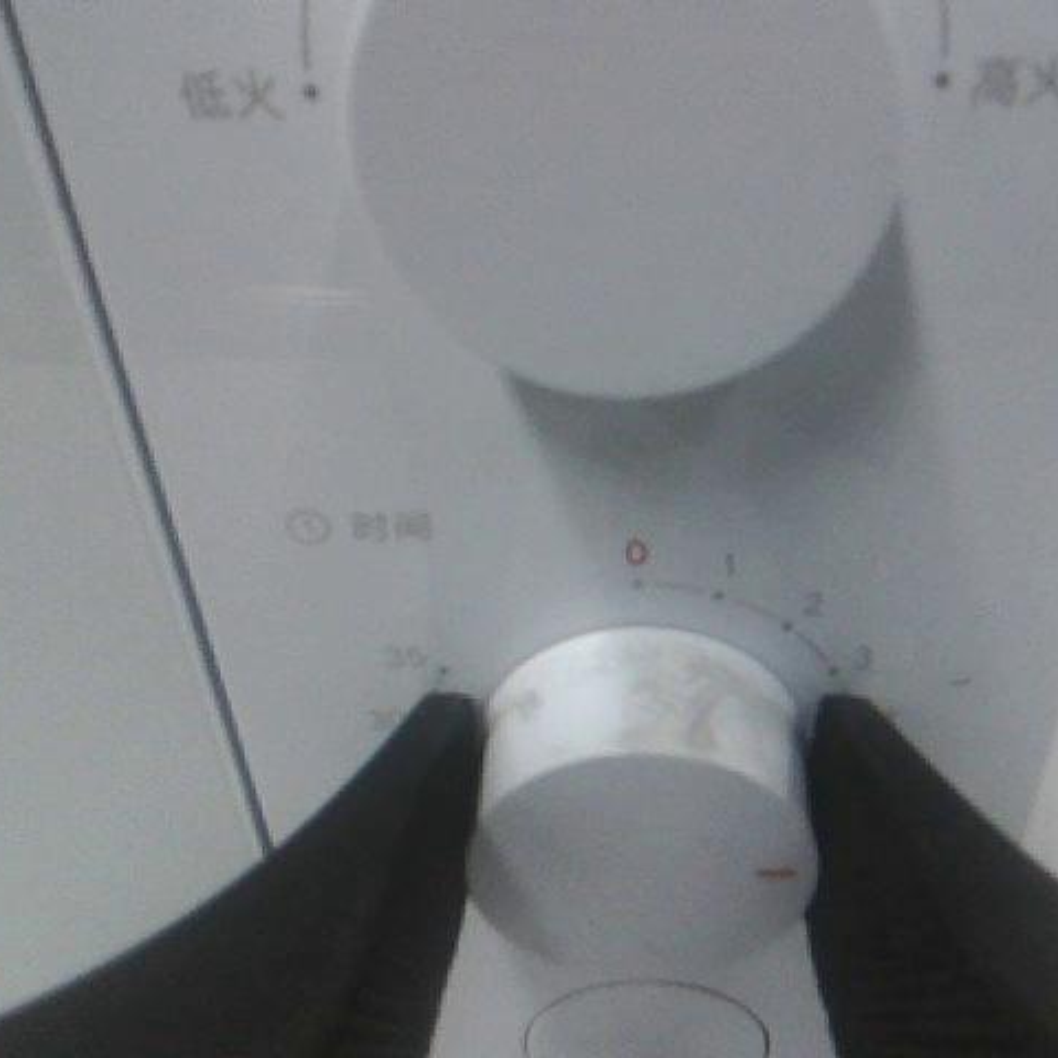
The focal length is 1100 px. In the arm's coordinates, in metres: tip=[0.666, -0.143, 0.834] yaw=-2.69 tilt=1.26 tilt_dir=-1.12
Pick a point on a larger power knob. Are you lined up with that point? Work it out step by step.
Larger power knob: at (624, 177)
Spot straight below the gripper: (642, 775)
Offset right in the picture: about -0.003 m
Offset up in the picture: about -0.008 m (measured in the arm's xy plane; from this camera angle, the point appears above the landing spot)
Picture right, in the arm's axes = (cos(yaw), sin(yaw)) = (cos(-2.69), sin(-2.69)) = (-0.900, -0.436)
Picture up, in the arm's axes = (-sin(yaw), cos(yaw)) = (0.436, -0.900)
Move = offset right * picture right + offset up * picture up = -0.003 * (-0.900, -0.436) + (-0.008) * (0.436, -0.900) = (-0.001, 0.009) m
Goal = tip + move = (0.666, -0.143) + (-0.001, 0.009) = (0.665, -0.134) m
Length of the move = sqrt((-0.001)^2 + 0.009^2) = 0.009 m
Lined up (within 0.02 m)? 0.009 < 0.02, so yes
